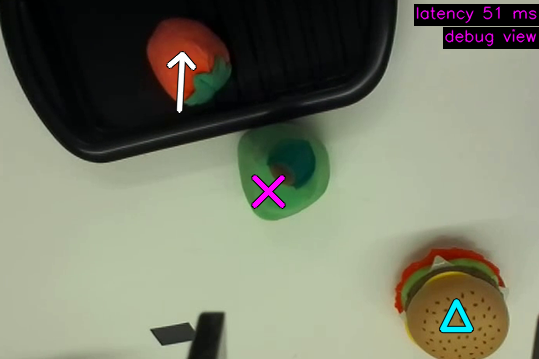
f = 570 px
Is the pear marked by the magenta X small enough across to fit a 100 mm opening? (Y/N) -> Y
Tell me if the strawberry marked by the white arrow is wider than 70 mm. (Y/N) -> N
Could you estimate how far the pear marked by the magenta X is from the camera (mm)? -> 351 mm
